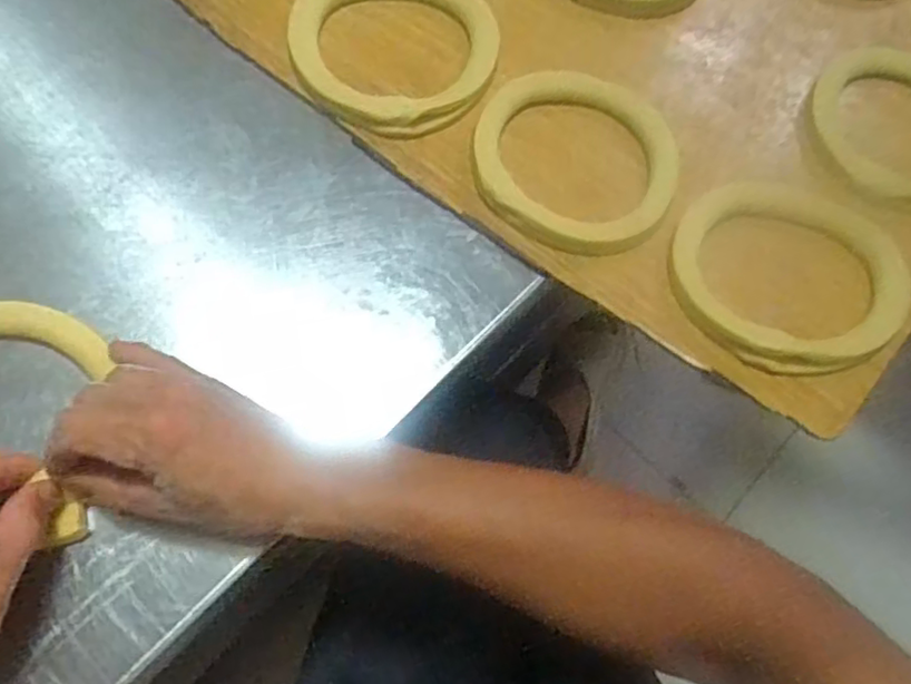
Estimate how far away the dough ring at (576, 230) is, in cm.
51.3
